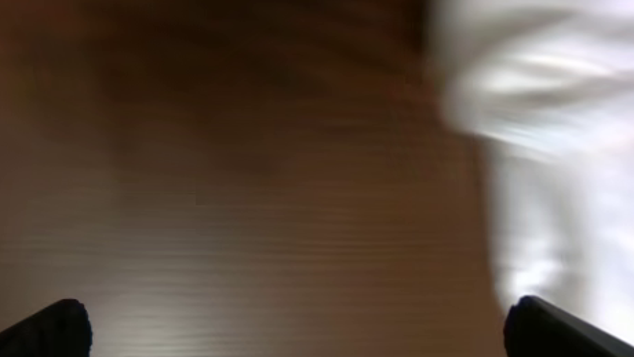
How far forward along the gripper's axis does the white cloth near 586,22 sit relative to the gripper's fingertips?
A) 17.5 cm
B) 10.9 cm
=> A
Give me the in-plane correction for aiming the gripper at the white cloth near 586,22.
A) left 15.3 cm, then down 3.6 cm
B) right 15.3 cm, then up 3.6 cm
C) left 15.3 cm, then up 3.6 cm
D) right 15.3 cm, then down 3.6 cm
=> B
